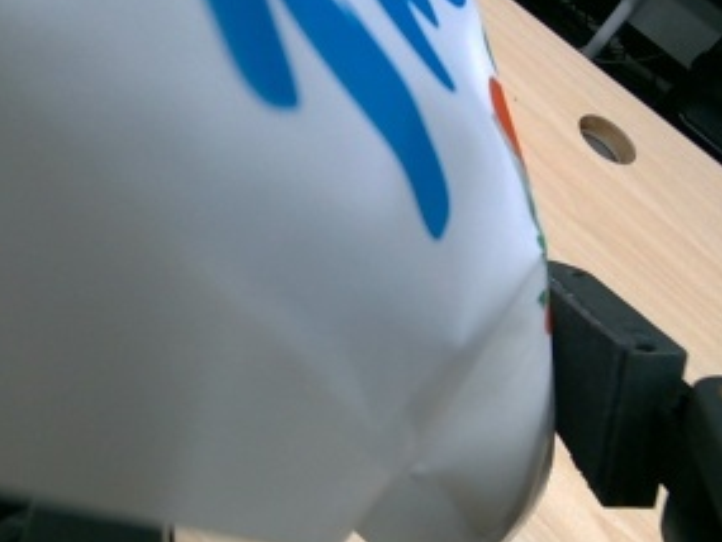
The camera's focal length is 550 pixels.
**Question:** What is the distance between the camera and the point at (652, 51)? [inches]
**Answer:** roughly 58.0 in

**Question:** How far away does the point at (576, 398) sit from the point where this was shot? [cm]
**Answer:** roughly 8.5 cm

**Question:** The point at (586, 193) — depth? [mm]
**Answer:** roughly 366 mm

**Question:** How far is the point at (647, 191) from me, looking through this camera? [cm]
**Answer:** roughly 39.4 cm

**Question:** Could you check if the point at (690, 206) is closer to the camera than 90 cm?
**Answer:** yep

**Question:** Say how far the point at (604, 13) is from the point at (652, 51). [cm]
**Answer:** roughly 22.7 cm

